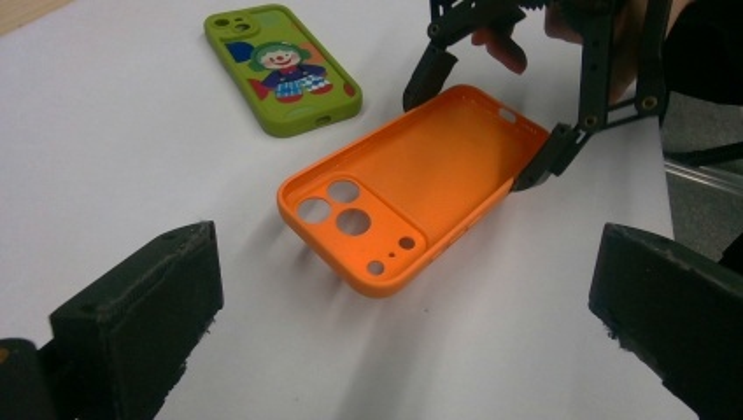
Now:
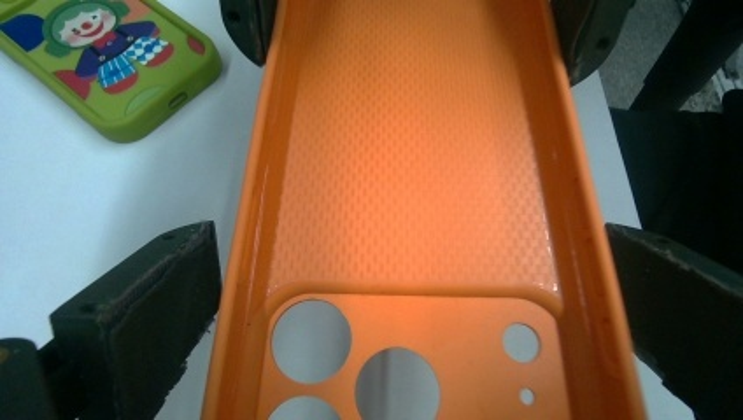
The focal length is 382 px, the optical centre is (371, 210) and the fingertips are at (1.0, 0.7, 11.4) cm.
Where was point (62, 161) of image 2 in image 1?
[227, 135]
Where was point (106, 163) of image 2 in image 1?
[256, 146]
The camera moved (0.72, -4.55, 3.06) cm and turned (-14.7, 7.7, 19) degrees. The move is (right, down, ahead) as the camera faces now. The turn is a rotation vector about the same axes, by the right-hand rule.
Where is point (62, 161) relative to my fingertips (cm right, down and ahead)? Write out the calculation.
Same point in image 1: (227, 135)
Lens distortion: small
Corrected for the turn = (227, 135) rotated by (14.7, -7.7, -19) degrees = (115, 88)
Disparity in y = 88 - 161 = -73 px
Pixels from centre = 88 - 210 = -122 px
Depth = (focal length · move down - pixels from centre · move ahead) / disparity = (382 · (-4.55) - (-122) · 3.06) / (-73) = (-1738.1 - (-373.32)) / (-73) = -1364.78 / (-73) = 18.7 cm
Right of the camera ≈ -15.3 cm
Down from the camera ≈ -2.4 cm
From the fingertips = (right, down, depth) - fingertips = (-15.3, -2.4, 18.7) - (1.0, 0.7, 11.4) = (-16.3, -3.1, 7.3) cm
Would closing now pinch that exact spot? no
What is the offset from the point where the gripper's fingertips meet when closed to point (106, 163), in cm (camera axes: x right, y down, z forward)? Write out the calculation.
Same point in image 1: (256, 146)
Lens distortion: small
Corrected for the turn = (256, 146) rotated by (14.7, -7.7, -19) degrees = (153, 90)
Disparity in y = 90 - 163 = -73 px
Pixels from centre = 90 - 210 = -120 px
Depth = (focal length · move down - pixels from centre · move ahead) / disparity = (382 · (-4.55) - (-120) · 3.06) / (-73) = (-1738.1 - (-367.2)) / (-73) = -1370.9 / (-73) = 18.8 cm
Right of the camera ≈ -13.2 cm
Down from the camera ≈ -2.3 cm
From the fingertips = (right, down, depth) - fingertips = (-13.2, -2.3, 18.8) - (1.0, 0.7, 11.4) = (-14.2, -3.0, 7.4) cm
Would closing now pinch that exact spot? no
